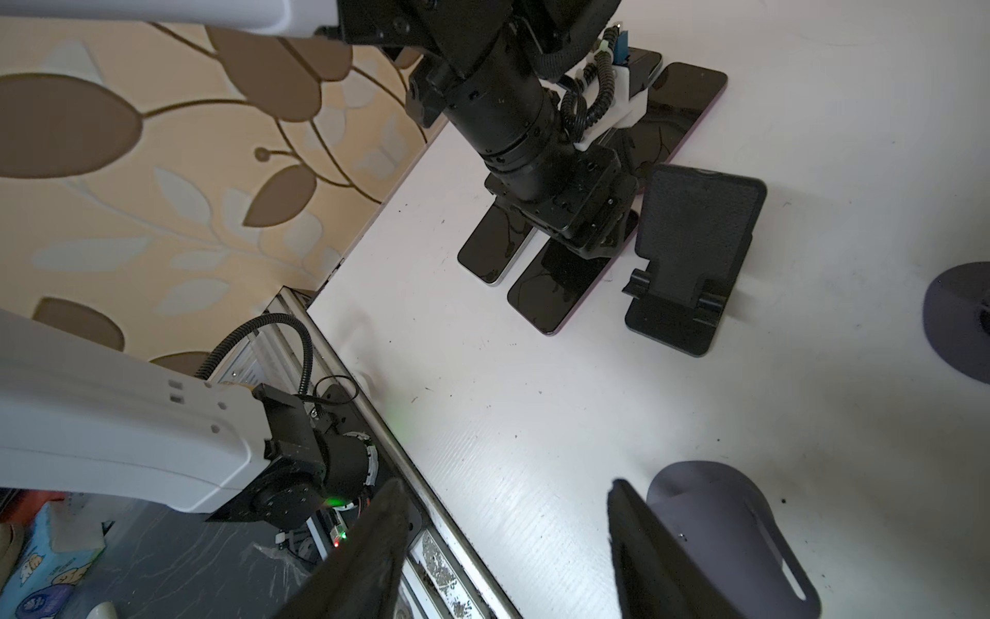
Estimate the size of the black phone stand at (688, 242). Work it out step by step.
True size ≈ 13.6 cm
Edge pixels: (656, 340), (712, 172)
Apparent size = √((712 − 656)² + (340 − 172)²) = 177 px
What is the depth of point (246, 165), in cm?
44.1
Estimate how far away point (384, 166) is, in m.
0.558
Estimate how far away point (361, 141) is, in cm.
51.7
